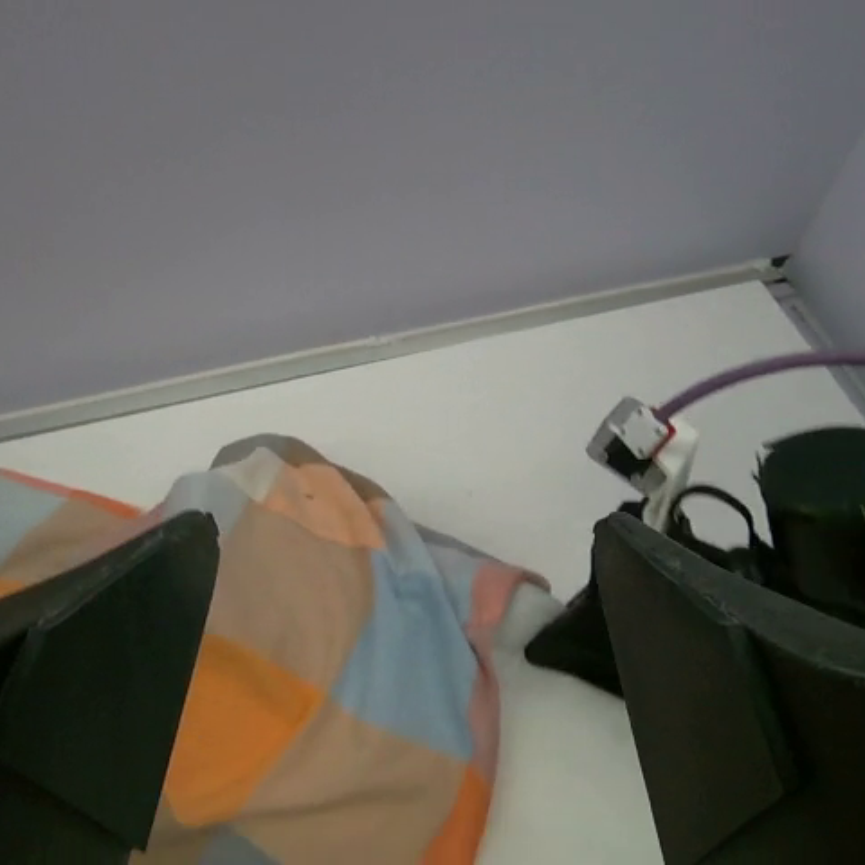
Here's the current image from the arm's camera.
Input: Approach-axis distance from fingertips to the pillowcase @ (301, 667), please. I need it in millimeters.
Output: 75 mm
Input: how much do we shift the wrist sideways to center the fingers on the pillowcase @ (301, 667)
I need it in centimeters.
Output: left: 7.5 cm
